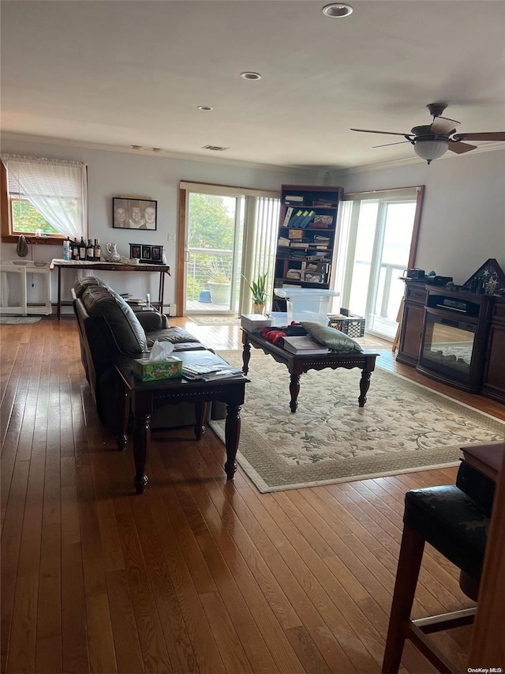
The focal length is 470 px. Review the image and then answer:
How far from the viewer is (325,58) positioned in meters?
2.78

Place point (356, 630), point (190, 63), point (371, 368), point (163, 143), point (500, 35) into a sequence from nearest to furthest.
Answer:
point (356, 630) < point (500, 35) < point (190, 63) < point (371, 368) < point (163, 143)

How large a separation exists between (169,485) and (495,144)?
4.48m

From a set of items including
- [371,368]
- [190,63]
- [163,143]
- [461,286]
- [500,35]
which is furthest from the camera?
[163,143]

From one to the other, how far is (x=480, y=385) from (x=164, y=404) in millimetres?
3312

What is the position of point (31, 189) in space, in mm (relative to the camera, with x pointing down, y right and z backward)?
(-2011, -3006, -6418)

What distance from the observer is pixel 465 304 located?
4.48 metres

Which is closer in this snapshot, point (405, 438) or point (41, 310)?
point (405, 438)

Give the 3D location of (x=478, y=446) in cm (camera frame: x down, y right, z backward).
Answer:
(30, 62, -128)

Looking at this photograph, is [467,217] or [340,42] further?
[467,217]

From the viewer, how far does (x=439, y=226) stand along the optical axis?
5.46m

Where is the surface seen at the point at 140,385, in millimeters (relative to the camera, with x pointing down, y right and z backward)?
(233, -540, -2279)

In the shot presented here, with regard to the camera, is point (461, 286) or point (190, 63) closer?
point (190, 63)

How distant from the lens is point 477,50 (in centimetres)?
254

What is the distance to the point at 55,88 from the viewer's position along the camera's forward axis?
3.84m

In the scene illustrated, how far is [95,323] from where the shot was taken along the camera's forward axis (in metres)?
2.86

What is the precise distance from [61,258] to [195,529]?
5.57m

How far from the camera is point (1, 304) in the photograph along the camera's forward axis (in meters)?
6.37

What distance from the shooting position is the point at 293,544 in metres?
2.09

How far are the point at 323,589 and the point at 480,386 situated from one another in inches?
128

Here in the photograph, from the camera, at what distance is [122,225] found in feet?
22.6

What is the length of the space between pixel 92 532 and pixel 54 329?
13.9 ft

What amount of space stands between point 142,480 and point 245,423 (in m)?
1.09
